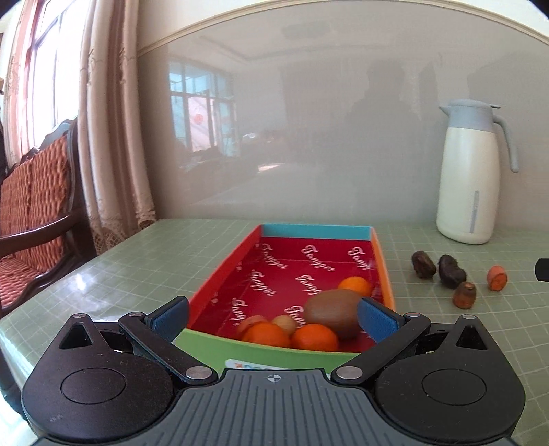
Of the point at (143, 274) and the point at (368, 324), the more remote from the camera is the point at (143, 274).
From the viewpoint of this photo, the point at (276, 176) is 58.5 cm away.
Between the point at (263, 229) and the point at (148, 297), the lens is nearest to the point at (148, 297).
Of the point at (296, 273) and the point at (188, 122), the shallower in depth is the point at (296, 273).
Straight-line distance, the point at (143, 274) to the point at (276, 176): 36.3 cm.
A straight line from the point at (148, 297) to the point at (188, 122) would be 48.4 cm long.
The 3D distance between the point at (263, 229) and the point at (368, 324) comes to 27.9 cm.
